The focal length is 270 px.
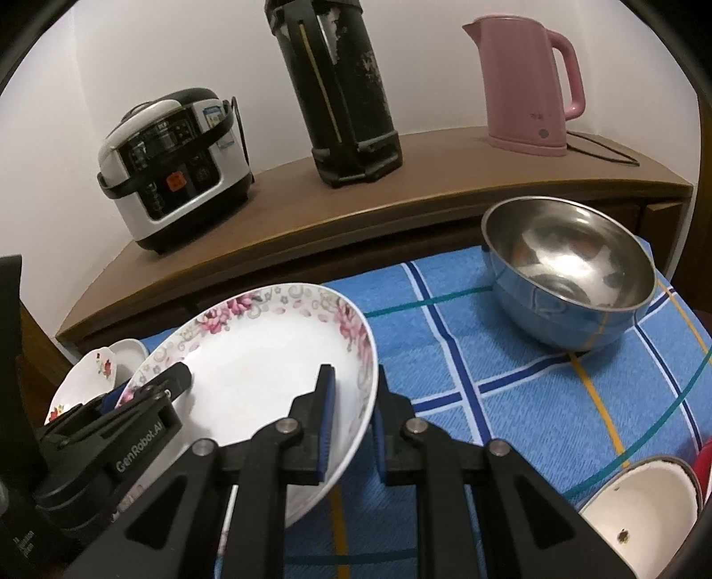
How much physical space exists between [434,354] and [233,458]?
12.8cm

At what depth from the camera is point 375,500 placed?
10.7 cm

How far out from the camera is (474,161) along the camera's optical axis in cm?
28.2

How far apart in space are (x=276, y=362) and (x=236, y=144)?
31.8 cm

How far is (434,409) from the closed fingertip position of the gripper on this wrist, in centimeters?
5.1

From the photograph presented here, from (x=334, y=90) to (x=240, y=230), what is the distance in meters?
0.181

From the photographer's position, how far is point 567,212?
0.147 metres

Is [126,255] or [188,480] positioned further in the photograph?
[126,255]

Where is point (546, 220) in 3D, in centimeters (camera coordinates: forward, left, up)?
(15.5, -14.8, 6.2)

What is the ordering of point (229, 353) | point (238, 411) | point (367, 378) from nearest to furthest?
point (367, 378)
point (238, 411)
point (229, 353)

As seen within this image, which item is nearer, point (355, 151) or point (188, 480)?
point (188, 480)

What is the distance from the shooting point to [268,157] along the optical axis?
0.528 metres

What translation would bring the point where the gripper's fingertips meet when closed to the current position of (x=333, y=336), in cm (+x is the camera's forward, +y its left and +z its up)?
(2.2, 0.8, 1.9)

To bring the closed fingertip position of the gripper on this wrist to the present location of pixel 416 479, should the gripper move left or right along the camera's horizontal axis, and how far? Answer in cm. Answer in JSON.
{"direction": "right", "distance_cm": 1.9}

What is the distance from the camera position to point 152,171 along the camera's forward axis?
0.230m

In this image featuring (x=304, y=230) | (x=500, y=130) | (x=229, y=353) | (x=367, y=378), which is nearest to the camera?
(x=367, y=378)

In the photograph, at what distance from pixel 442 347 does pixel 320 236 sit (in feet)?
0.467

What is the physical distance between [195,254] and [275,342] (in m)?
0.174

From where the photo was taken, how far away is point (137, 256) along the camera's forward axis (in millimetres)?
378

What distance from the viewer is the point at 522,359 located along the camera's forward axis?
5.43 inches

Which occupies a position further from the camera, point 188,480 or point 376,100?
point 376,100

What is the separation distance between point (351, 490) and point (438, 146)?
45.8 centimetres

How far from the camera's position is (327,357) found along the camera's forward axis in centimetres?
14.8

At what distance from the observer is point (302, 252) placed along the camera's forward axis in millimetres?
245

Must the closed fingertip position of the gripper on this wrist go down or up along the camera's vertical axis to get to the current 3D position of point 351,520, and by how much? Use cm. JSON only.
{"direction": "down", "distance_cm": 6.8}

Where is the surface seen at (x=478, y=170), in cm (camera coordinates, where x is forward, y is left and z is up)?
(25.6, -14.9, 15.2)

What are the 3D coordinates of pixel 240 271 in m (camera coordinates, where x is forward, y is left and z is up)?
(0.251, 0.104, 0.033)
